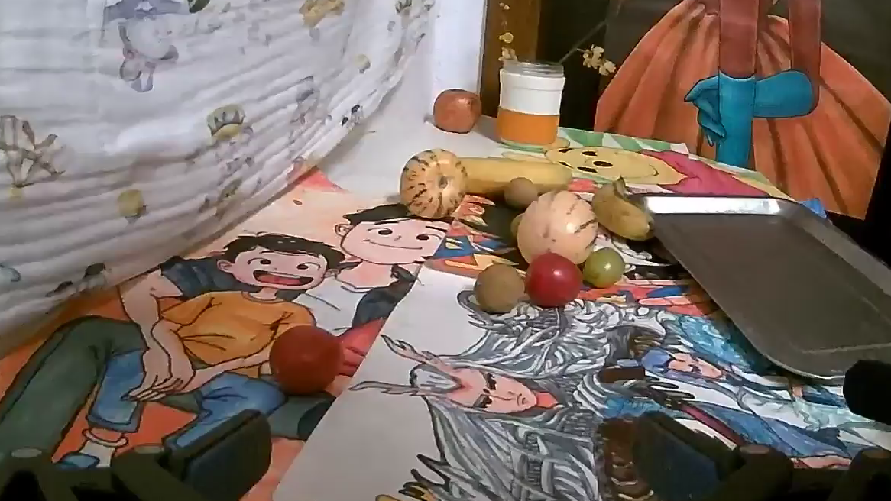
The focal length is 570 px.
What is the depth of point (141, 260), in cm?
26.8
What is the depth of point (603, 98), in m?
0.97
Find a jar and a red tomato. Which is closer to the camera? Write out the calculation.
Jar: at (532, 88), depth ≈ 67.7 cm
Red tomato: at (553, 281), depth ≈ 31.6 cm
Compare the depths: 31.6 < 67.7
Answer: red tomato
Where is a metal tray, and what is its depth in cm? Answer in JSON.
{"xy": [795, 284], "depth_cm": 37.9}
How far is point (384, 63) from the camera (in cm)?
52.3
